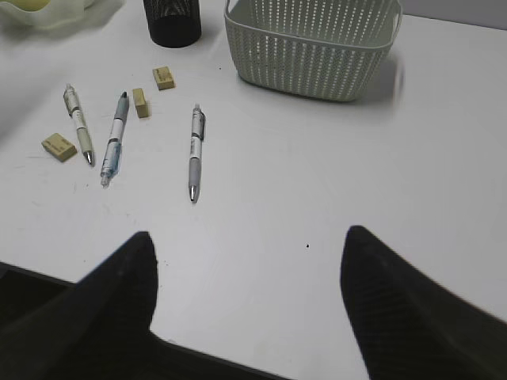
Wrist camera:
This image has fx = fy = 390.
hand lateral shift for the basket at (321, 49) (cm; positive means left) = -8.5
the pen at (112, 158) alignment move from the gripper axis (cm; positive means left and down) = 14.9, 8.9
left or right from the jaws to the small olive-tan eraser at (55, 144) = left
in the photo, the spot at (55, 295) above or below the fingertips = below
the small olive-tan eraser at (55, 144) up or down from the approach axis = down
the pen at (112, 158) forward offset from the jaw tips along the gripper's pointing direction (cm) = 30.6
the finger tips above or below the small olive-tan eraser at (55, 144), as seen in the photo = below
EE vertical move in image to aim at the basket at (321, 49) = up
